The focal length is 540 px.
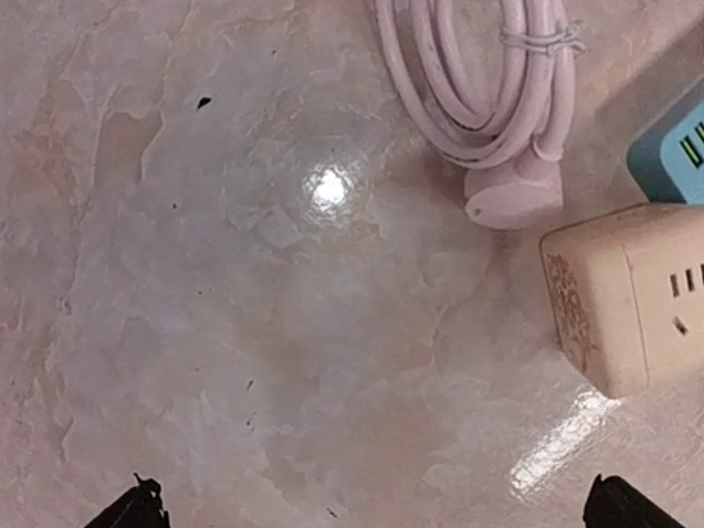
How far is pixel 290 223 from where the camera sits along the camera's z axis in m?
0.218

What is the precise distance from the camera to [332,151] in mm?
214

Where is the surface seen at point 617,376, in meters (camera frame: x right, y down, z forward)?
(0.088, 0.038, 0.162)

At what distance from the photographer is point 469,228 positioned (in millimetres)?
215

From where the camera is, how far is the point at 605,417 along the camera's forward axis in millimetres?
221

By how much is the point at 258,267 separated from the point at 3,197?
0.446ft

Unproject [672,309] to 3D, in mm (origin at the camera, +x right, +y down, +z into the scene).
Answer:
(106, 16, 157)

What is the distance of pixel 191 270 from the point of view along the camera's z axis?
0.733ft

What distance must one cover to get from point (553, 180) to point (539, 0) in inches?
2.56

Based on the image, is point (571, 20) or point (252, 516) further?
point (252, 516)

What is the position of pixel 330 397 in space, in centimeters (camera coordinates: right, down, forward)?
(-0.9, 5.7, 22.7)

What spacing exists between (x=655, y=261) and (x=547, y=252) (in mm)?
48

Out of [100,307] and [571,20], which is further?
[100,307]

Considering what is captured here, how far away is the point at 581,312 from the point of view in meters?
0.169

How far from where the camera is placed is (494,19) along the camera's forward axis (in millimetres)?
203

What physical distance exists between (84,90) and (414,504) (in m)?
0.241

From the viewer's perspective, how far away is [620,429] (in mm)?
222

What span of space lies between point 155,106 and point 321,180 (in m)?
0.080

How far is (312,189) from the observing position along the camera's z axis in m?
0.216

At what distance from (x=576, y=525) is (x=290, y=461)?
0.469 ft

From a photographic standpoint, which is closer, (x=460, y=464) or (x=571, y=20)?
(x=571, y=20)
